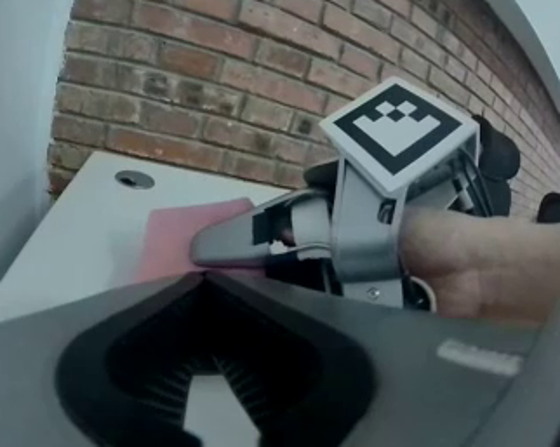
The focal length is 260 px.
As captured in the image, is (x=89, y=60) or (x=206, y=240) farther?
(x=89, y=60)

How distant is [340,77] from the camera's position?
0.53 metres

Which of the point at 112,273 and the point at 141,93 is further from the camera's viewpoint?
the point at 141,93

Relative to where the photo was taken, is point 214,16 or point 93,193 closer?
point 93,193

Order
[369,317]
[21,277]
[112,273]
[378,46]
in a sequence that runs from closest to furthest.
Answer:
[369,317] → [21,277] → [112,273] → [378,46]

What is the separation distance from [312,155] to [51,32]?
1.929 feet

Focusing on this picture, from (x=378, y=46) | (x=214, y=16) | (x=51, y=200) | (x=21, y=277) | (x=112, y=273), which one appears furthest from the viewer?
(x=378, y=46)

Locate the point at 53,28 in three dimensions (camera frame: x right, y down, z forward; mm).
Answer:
(-355, -304, 238)

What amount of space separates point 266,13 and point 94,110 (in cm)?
38.5

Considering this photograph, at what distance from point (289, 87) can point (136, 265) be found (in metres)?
0.44

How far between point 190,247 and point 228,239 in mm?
41

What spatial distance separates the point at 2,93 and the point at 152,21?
281 mm

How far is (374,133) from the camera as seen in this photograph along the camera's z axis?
0.14 meters

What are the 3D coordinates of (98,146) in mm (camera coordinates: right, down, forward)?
(-341, -134, 404)

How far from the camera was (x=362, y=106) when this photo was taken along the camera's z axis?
0.15 m

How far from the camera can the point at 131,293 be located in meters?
0.09

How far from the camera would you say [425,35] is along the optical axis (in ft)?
1.88

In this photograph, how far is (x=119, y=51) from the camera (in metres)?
0.33

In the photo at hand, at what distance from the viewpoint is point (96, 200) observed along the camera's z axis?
0.960 feet

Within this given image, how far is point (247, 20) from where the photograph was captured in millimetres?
392

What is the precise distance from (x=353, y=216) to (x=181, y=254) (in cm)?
13.2

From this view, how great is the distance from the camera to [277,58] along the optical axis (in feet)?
1.49

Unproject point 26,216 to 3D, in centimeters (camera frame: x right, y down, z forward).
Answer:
(-47.9, 1.9, 36.6)
